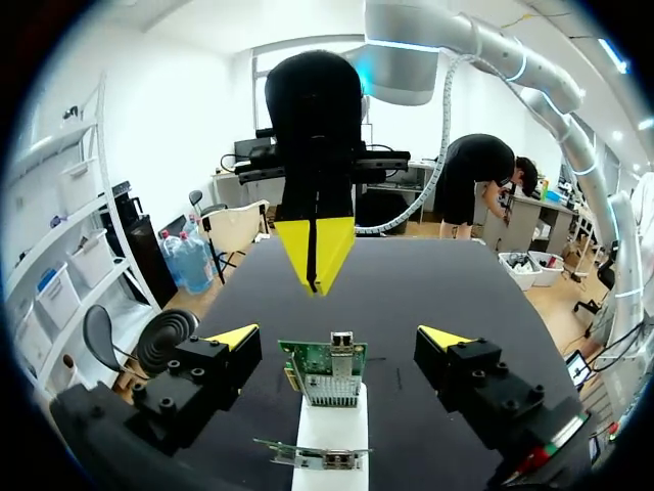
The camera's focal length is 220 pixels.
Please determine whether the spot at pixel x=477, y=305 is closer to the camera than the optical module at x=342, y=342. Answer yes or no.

No

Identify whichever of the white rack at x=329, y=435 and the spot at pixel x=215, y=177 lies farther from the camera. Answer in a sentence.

Of the white rack at x=329, y=435 and the spot at pixel x=215, y=177, the more remote from the camera is the spot at pixel x=215, y=177.

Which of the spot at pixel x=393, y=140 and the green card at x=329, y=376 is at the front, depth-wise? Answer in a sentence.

The nearer to the camera, of the spot at pixel x=393, y=140 and the green card at x=329, y=376, is the green card at x=329, y=376.

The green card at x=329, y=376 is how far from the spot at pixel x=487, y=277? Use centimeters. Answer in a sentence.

The actual distance between the spot at pixel x=487, y=277 and the green card at x=329, y=376 is close to 45.1 cm.

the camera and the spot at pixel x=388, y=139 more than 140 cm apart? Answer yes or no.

Yes

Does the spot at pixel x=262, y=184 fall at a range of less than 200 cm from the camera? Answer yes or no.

No

